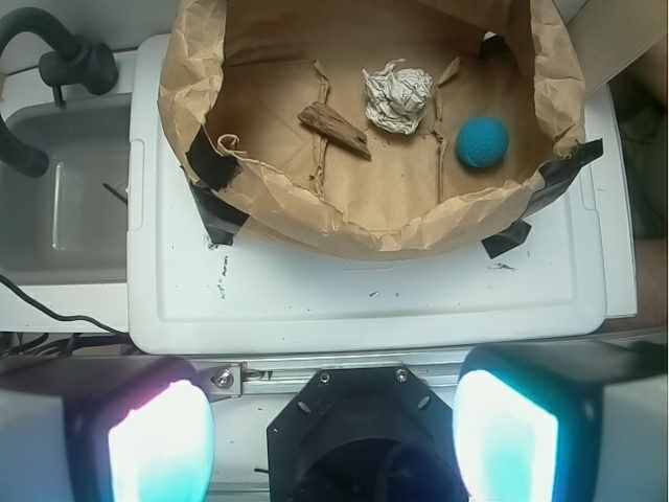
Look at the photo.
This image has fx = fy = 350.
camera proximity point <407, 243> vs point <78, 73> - point <407, 243>
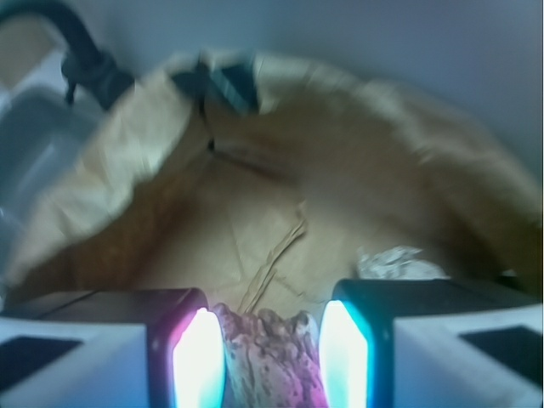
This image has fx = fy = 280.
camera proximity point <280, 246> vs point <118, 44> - point <280, 246>
